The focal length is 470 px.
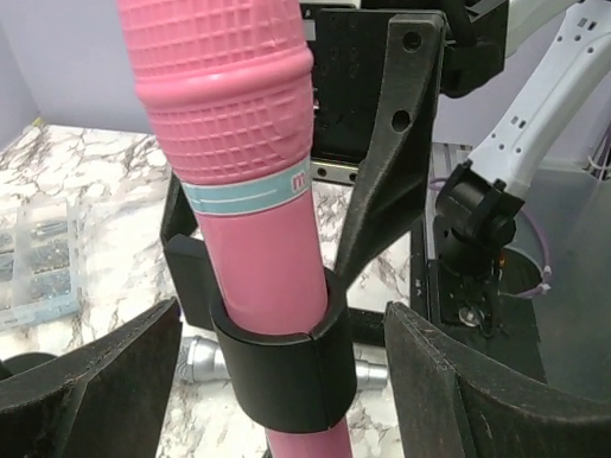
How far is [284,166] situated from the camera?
119 mm

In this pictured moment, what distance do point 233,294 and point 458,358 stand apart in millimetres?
68

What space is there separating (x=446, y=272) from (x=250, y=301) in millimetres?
512

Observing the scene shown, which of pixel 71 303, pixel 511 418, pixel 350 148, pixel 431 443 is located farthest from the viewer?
pixel 71 303

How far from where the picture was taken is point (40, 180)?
0.76m

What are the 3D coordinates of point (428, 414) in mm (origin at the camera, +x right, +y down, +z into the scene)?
(27, 41, 99)

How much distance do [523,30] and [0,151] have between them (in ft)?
2.79

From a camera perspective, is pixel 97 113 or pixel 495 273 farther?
pixel 97 113

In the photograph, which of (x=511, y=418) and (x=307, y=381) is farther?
(x=307, y=381)

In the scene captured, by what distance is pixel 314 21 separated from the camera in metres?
0.23

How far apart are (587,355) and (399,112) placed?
1.526 ft

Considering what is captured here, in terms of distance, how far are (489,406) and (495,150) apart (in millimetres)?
491

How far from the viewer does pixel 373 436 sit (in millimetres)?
449

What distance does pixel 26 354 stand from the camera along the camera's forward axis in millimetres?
495

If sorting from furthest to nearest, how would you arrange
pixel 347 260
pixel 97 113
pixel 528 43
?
pixel 97 113 > pixel 528 43 > pixel 347 260

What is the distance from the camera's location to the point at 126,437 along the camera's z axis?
0.10 metres

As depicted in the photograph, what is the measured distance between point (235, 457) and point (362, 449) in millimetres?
123

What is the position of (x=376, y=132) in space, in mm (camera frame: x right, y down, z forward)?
(32, -43, 211)

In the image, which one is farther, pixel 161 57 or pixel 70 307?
pixel 70 307

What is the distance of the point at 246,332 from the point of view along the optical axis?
14.1 centimetres

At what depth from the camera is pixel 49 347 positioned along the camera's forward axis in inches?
20.38

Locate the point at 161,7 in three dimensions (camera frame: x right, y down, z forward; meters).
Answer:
(-0.031, -0.047, 0.101)

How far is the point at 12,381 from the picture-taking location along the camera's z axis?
0.08 meters
